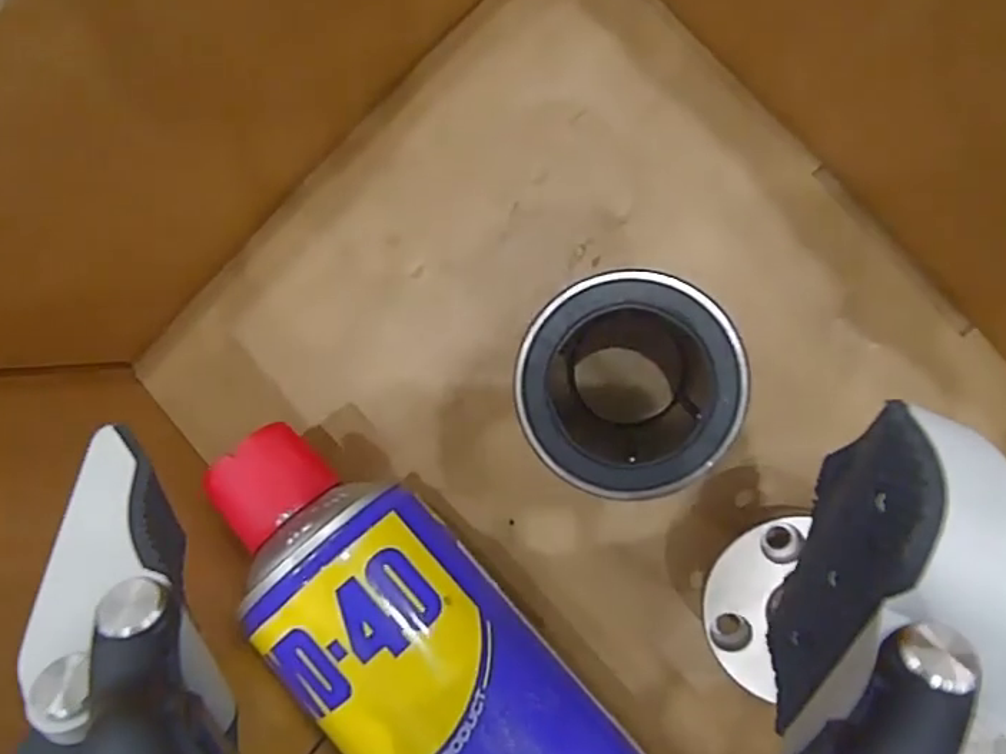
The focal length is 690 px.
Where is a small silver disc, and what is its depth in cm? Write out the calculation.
Pixel: (741, 597)
Edge pixels: (733, 680), (763, 523)
Span in the image = sqrt((763 - 733)**2 + (680 - 523)**2) = 160 px
True span ~ 4.7 cm
Depth = focal length * true span / span in the image = 690 * 4.7 / 160 = 20.3 cm
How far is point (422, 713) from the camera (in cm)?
17.4
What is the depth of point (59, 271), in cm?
18.3
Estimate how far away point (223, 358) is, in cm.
24.7
